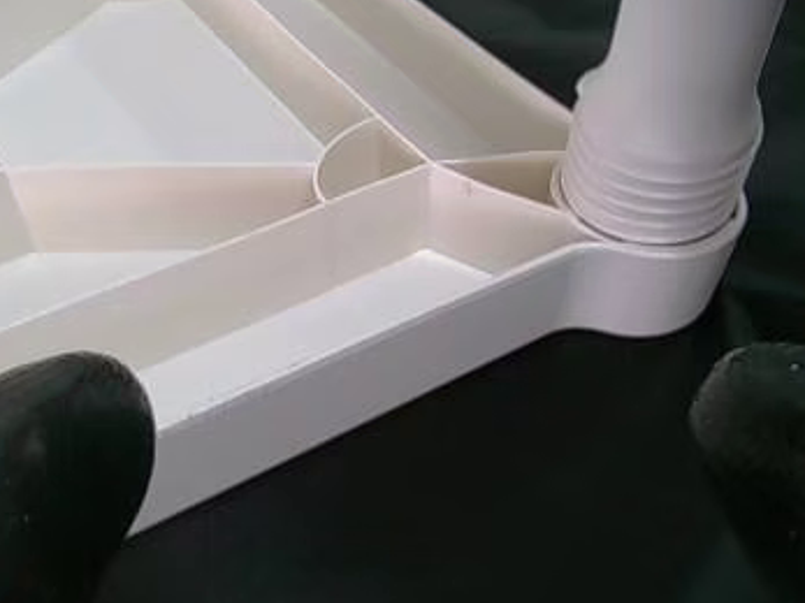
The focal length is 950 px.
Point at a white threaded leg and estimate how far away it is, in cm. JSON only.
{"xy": [664, 135], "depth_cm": 21.6}
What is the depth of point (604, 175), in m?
0.226
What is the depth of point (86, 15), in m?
0.352
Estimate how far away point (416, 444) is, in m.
0.226
